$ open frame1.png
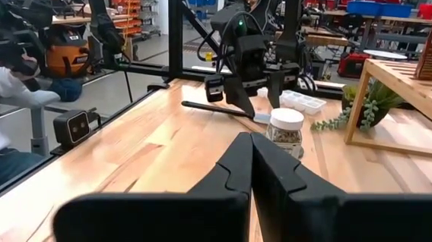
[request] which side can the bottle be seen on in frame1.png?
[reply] right
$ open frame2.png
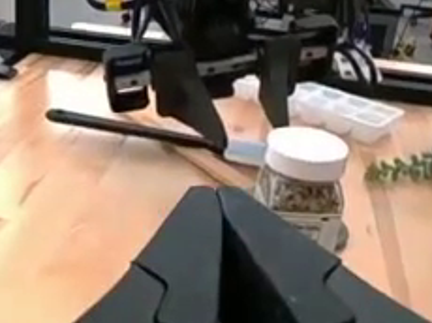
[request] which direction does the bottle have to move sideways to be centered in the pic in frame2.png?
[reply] left
